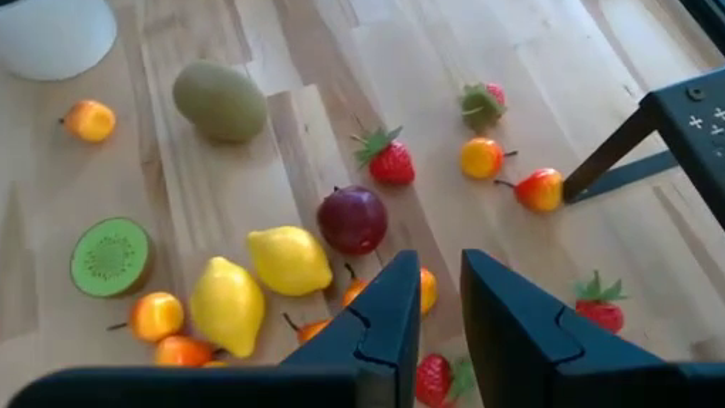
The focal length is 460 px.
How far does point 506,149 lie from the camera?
36.1cm

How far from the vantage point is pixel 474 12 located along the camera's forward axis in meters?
0.416

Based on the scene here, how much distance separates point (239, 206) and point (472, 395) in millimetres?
210

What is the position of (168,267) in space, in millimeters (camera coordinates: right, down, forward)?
(-134, 44, 336)

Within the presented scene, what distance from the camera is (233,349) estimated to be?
294 mm

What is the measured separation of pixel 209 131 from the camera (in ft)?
1.157

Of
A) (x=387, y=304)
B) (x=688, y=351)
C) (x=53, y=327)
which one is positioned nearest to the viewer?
(x=387, y=304)

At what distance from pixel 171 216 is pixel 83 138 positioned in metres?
0.094

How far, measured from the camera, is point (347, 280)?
0.327 meters

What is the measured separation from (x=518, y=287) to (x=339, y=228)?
226 mm

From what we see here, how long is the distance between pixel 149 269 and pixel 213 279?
0.182 feet

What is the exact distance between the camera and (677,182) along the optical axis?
34.3 cm

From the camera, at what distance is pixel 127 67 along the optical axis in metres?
0.403

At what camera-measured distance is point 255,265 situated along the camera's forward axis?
305mm

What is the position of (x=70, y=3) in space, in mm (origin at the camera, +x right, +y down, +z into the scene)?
(-220, -152, 361)

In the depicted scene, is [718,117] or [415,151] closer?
[718,117]

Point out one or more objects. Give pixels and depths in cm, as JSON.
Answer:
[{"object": "yellow lemon", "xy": [289, 260], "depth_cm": 29.8}, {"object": "halved kiwi", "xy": [111, 256], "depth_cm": 30.7}, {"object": "dark-red plum", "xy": [353, 219], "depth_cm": 30.2}, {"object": "whole brown kiwi", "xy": [221, 100], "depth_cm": 33.5}, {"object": "white pot", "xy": [33, 4], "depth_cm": 34.1}]
